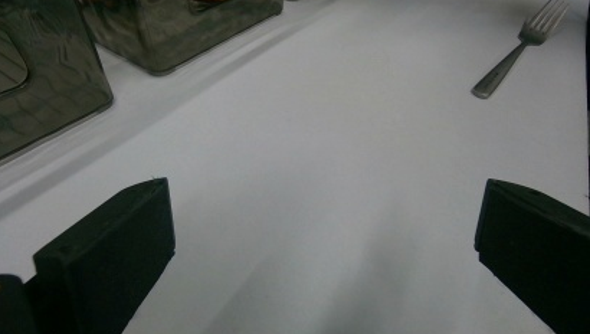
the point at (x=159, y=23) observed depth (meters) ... 0.190
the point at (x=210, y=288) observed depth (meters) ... 0.127
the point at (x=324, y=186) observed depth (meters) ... 0.166
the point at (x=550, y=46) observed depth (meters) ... 0.303
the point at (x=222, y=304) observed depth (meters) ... 0.123
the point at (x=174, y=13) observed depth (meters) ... 0.195
